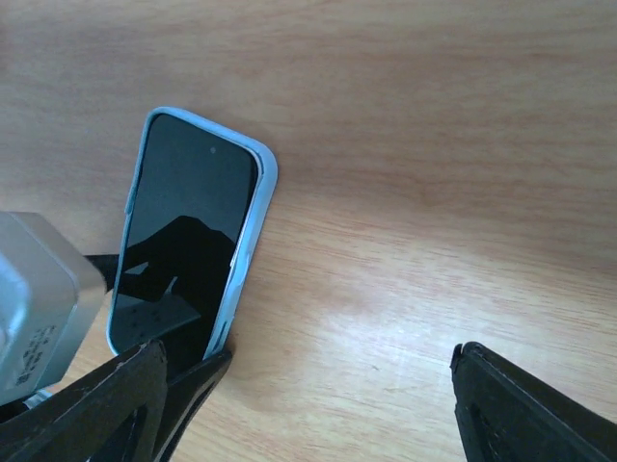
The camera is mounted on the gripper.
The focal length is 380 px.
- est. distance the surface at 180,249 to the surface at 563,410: 17cm
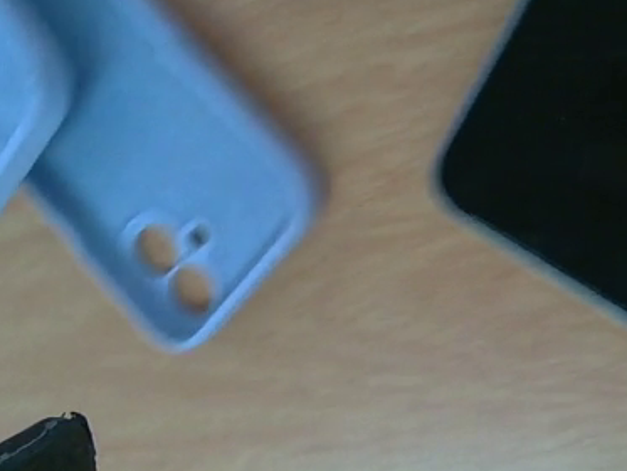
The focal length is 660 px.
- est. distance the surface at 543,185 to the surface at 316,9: 8cm
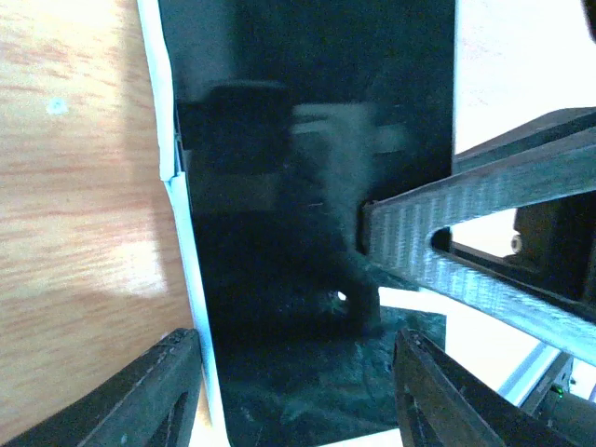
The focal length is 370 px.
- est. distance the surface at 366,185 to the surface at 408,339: 4cm
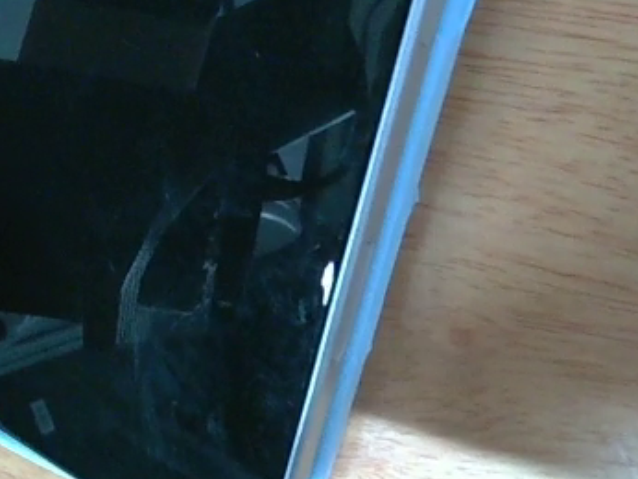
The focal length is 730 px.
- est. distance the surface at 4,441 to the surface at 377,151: 9cm
